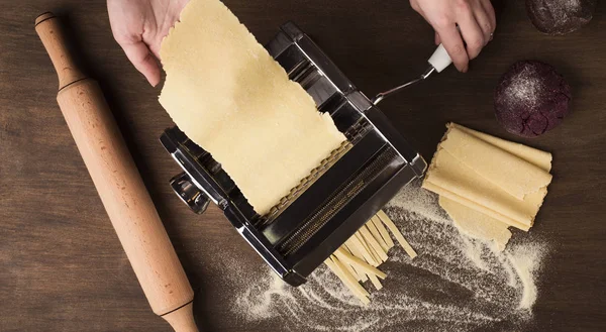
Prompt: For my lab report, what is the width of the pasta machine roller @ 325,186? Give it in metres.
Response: Roughly 0.187 m

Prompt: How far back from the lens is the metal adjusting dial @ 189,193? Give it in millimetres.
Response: Roughly 981 mm

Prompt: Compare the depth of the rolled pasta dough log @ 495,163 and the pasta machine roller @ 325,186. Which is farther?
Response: The rolled pasta dough log

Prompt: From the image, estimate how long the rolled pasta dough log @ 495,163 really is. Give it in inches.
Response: Roughly 5.1 in

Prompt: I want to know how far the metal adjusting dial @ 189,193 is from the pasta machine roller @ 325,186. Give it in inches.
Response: Roughly 5.9 in

